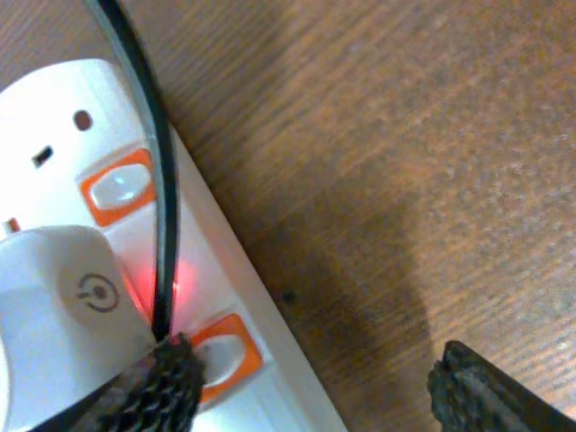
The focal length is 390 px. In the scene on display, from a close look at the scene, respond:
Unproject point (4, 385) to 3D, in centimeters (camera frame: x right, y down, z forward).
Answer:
(-5.3, 3.2, 7.7)

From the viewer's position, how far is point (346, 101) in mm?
115

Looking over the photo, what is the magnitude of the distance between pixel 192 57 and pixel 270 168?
49mm

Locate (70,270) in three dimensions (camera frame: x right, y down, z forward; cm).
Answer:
(-4.6, 1.2, 8.6)

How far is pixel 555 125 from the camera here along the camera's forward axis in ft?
0.308

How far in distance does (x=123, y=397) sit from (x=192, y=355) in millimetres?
29

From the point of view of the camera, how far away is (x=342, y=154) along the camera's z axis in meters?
0.115

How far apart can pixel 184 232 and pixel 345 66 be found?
0.067 metres

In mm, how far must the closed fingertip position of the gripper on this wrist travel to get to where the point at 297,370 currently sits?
10

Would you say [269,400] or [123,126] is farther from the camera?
[123,126]

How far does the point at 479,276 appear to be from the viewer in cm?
10.0

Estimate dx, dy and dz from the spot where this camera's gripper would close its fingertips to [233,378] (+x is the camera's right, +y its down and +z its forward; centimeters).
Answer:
(-2.1, 0.6, 0.5)

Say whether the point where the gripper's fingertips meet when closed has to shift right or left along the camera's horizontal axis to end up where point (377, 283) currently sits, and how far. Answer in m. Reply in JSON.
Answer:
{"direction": "right", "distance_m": 0.018}

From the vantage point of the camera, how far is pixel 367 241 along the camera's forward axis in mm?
112

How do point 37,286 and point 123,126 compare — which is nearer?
point 37,286

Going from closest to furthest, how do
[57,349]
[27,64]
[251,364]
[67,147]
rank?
[57,349] < [251,364] < [67,147] < [27,64]

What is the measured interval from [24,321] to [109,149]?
0.055 m

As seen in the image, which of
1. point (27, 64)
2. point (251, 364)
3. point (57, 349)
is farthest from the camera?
point (27, 64)

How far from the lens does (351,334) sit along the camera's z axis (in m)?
0.113

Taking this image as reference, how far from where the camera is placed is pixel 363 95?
11.3 cm

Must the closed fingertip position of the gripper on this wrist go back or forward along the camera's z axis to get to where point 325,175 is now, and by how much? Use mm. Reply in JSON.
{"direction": "forward", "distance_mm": 23}

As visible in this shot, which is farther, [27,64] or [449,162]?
[27,64]

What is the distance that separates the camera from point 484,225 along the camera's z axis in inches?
3.94

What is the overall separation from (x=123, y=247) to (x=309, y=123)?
0.212ft

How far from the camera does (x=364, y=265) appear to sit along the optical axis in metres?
0.112

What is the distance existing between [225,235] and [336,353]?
0.047 meters

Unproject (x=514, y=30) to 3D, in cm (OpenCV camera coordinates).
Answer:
(6.0, -4.9, 9.8)
